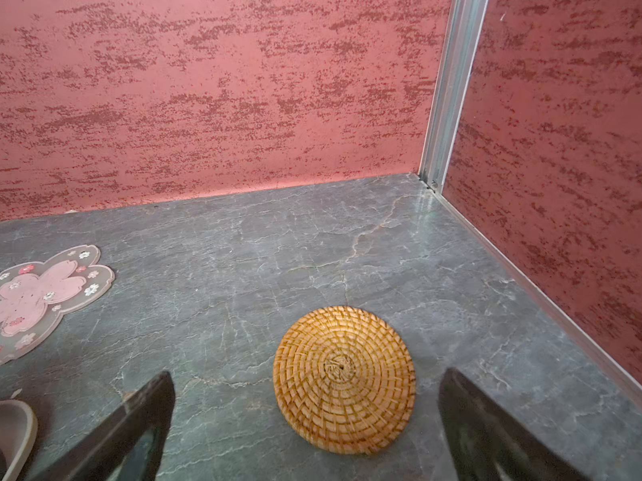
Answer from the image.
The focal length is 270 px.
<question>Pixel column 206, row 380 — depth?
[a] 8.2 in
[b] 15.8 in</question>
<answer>a</answer>
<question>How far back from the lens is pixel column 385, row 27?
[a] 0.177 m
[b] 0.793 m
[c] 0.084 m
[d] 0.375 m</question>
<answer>d</answer>
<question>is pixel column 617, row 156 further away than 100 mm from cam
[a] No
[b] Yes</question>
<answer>b</answer>
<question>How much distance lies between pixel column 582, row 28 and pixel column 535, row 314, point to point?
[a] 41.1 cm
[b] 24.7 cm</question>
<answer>b</answer>
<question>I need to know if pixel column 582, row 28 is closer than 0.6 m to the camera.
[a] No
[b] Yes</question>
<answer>b</answer>
